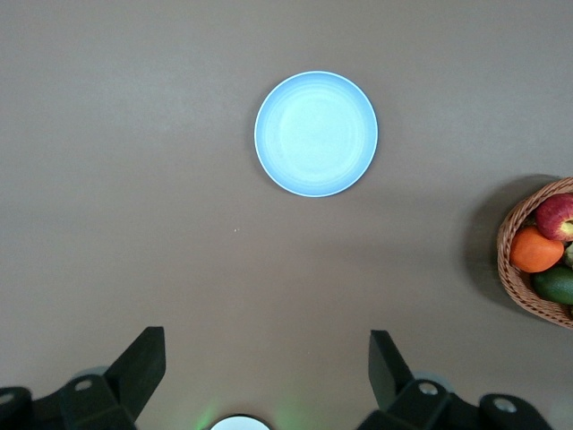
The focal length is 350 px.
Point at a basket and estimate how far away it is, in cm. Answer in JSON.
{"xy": [519, 269], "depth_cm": 60.1}
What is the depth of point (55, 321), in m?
0.661
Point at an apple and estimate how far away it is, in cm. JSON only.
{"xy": [557, 217], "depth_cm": 51.2}
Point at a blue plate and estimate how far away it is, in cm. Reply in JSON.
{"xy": [317, 133], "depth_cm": 57.6}
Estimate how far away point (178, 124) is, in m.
0.579
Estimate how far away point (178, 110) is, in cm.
57.4
